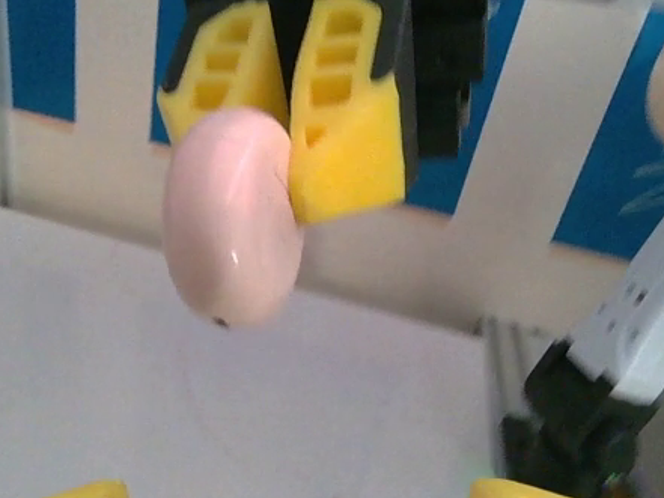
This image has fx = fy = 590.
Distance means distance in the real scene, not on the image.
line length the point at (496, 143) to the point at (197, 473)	50.5 cm.
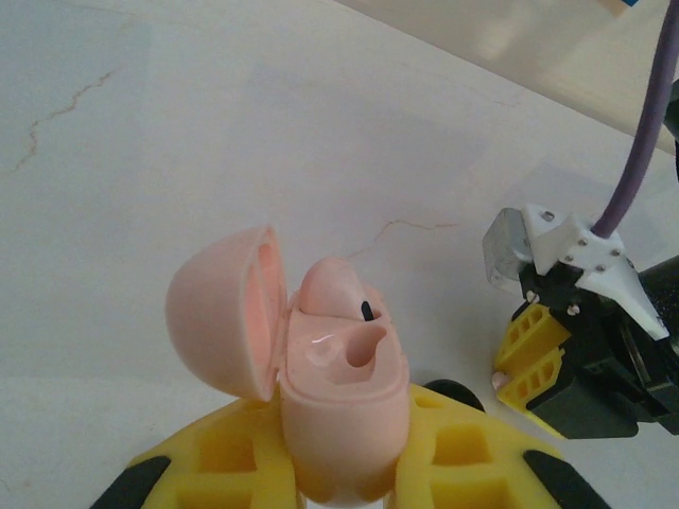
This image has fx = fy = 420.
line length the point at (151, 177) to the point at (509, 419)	26.2 cm.
